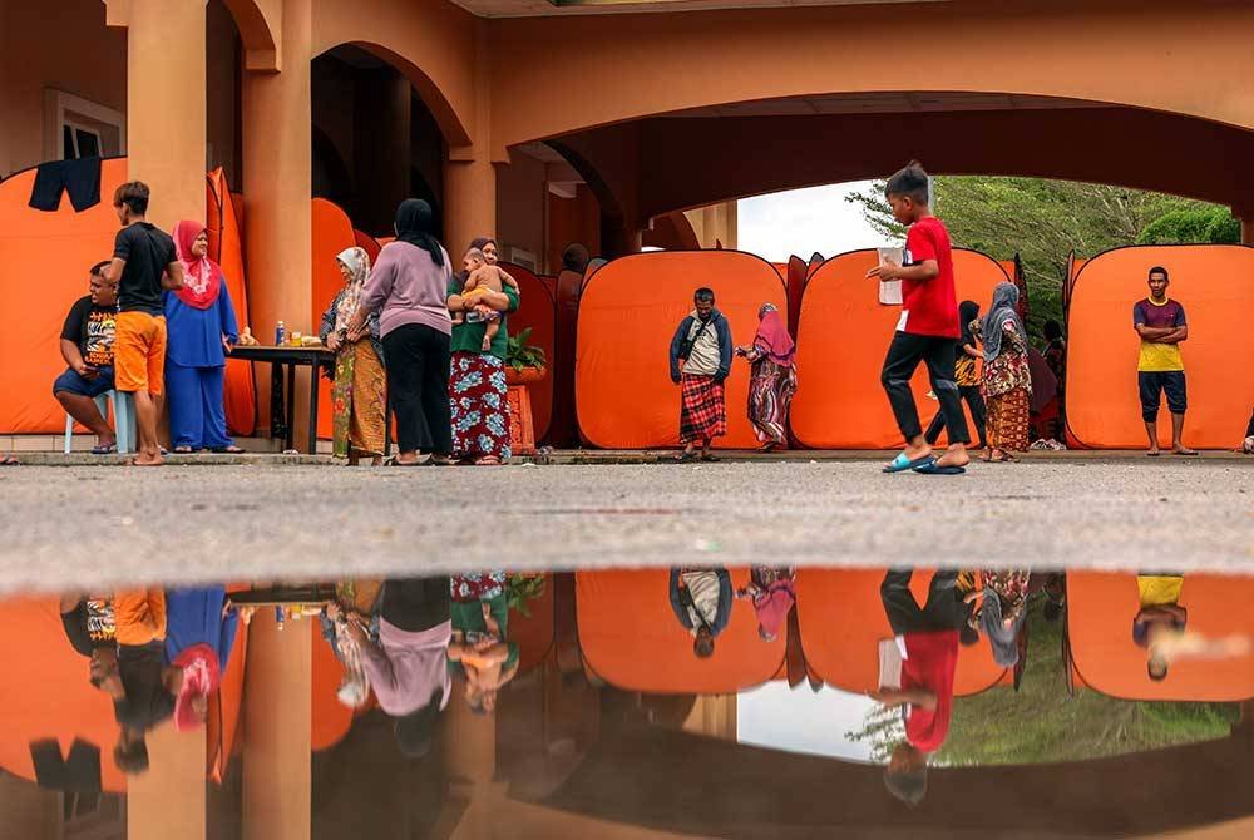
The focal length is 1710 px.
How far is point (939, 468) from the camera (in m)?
9.90
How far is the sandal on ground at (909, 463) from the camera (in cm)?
980.5
